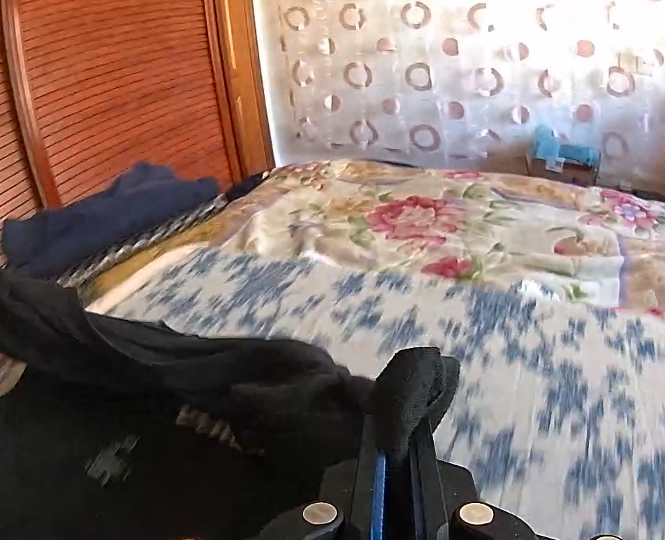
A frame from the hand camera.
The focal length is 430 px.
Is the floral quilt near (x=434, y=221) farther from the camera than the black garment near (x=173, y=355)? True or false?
true

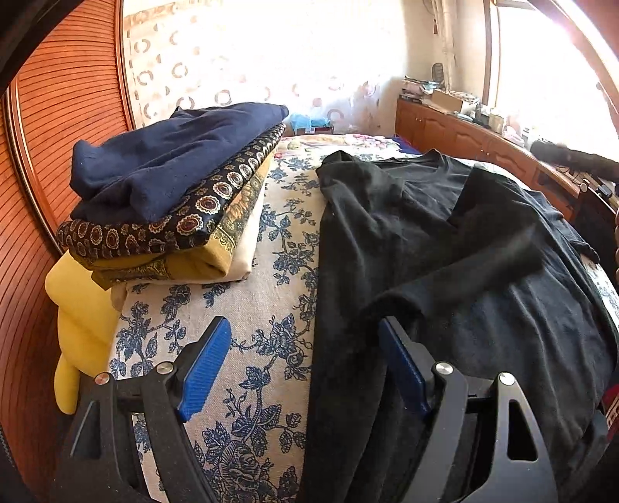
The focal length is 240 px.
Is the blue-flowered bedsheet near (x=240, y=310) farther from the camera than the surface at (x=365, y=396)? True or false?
true

